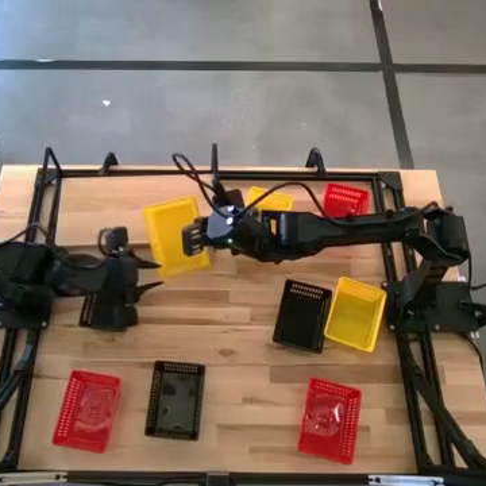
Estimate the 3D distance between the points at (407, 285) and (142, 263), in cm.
55.3
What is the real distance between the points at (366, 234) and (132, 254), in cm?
41.4
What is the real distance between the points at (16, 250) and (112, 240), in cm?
16.8
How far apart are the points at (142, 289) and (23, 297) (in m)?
0.290
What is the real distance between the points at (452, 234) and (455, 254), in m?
0.033
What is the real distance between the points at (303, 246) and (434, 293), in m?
0.368
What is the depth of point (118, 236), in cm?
80.2
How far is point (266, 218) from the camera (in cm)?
72.9
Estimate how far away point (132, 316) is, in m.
0.780
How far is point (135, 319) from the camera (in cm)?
78.2
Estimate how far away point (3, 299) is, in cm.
88.6
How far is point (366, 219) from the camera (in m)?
0.684
